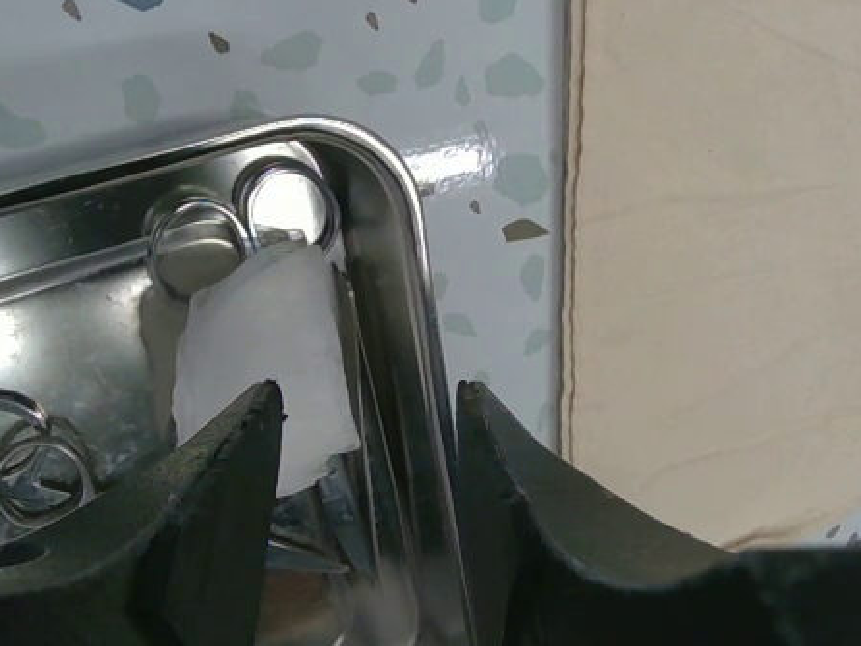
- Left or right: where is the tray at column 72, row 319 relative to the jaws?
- left
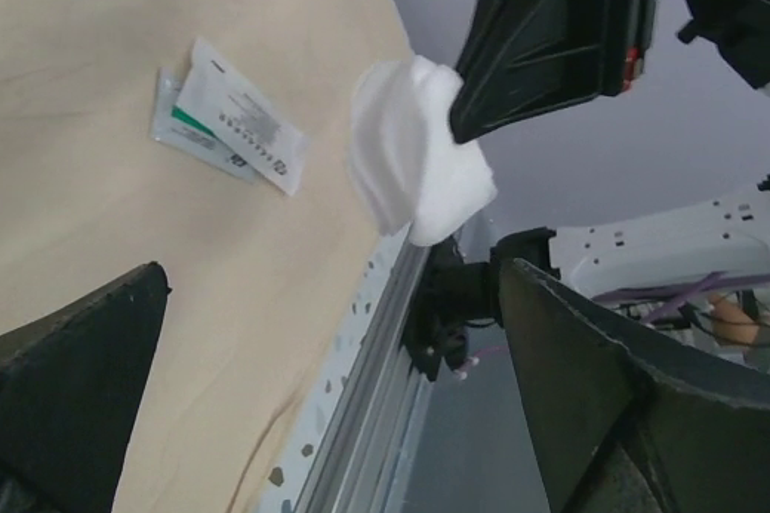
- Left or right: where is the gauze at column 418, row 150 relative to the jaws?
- right
